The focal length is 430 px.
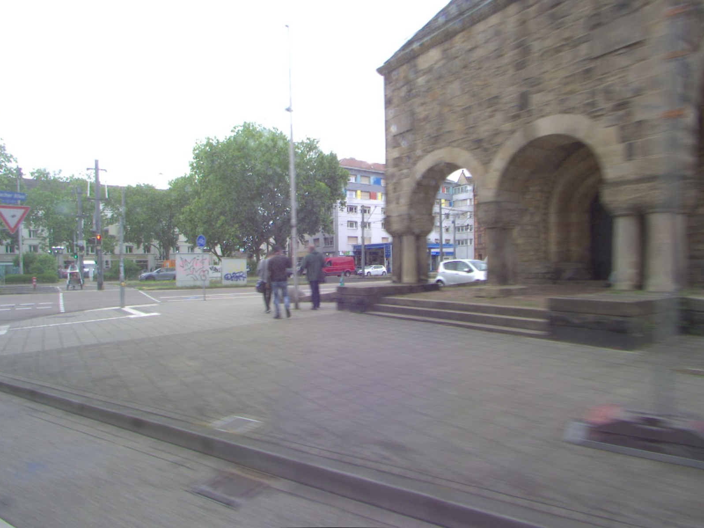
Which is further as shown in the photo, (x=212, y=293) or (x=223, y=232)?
(x=223, y=232)

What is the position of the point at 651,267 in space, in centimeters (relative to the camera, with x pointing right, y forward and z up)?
(501, 749, -7)

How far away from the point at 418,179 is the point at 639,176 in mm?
5222

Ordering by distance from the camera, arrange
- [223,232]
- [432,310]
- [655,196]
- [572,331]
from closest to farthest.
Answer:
[572,331]
[655,196]
[432,310]
[223,232]

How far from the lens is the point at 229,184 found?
59.5m

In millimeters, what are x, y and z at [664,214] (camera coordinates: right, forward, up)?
(5093, 7324, 771)

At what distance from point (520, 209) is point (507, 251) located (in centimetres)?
94

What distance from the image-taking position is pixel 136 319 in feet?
39.7

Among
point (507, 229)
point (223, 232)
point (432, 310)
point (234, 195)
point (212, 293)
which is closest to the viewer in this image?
point (432, 310)

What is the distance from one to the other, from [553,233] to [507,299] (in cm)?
605

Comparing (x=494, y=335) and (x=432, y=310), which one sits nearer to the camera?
(x=494, y=335)

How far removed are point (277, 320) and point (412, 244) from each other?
432 centimetres

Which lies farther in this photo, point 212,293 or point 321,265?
point 212,293

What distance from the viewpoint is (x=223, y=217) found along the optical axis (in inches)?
2124

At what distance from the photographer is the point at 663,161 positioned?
7.28 metres

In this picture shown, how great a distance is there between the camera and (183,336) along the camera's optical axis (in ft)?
27.8

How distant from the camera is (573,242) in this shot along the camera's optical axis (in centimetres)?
1428

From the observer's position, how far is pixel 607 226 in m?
14.0

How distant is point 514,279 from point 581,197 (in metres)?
5.77

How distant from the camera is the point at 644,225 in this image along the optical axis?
25.8 feet

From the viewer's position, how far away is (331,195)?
56499 millimetres

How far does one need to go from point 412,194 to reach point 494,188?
8.49 feet

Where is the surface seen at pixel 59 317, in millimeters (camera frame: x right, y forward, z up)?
(-9533, 13612, -1685)
